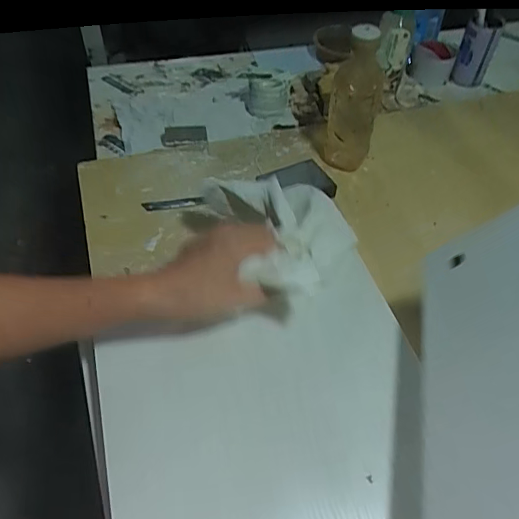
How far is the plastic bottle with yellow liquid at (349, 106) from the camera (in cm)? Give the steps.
Edges: (368, 23), (345, 171)
Actual size ≈ 20.2 cm
Size in pixels = √((368 − 345)² + (171 − 23)²) = 150 px
Focal length ≈ 480 px
Distance = focal length × actual size / size in pixels = 480 × 20.2 / 150 = 64.6 cm
